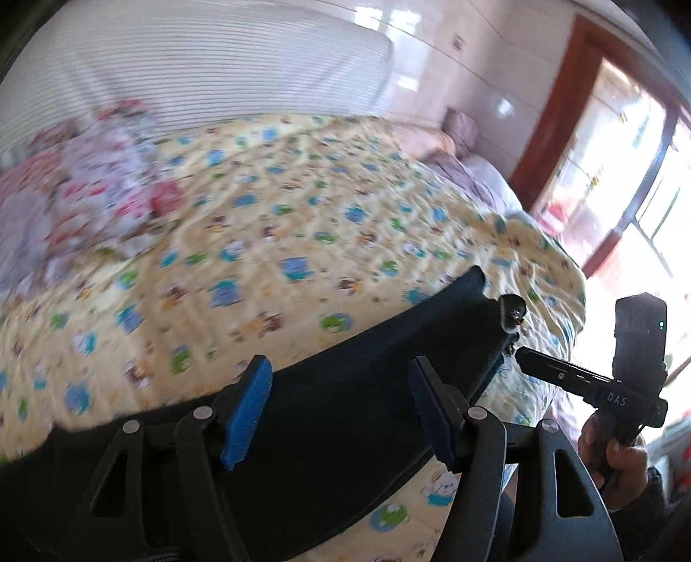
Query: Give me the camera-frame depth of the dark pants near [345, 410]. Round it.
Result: ~18 centimeters.
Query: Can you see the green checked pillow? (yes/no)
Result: No.
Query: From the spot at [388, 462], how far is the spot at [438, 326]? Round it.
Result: ~13 centimeters.
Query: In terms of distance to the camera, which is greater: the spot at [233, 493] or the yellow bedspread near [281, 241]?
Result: The yellow bedspread near [281, 241].
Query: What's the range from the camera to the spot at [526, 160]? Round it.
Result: ~125 centimeters.
